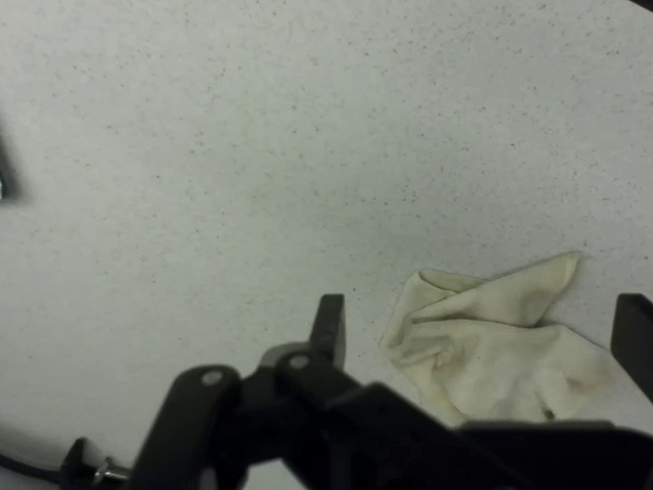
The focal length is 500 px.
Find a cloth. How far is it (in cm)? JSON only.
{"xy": [494, 369], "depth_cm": 40.0}
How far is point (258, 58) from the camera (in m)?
0.354
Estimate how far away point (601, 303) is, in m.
0.411
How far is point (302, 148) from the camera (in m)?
0.378
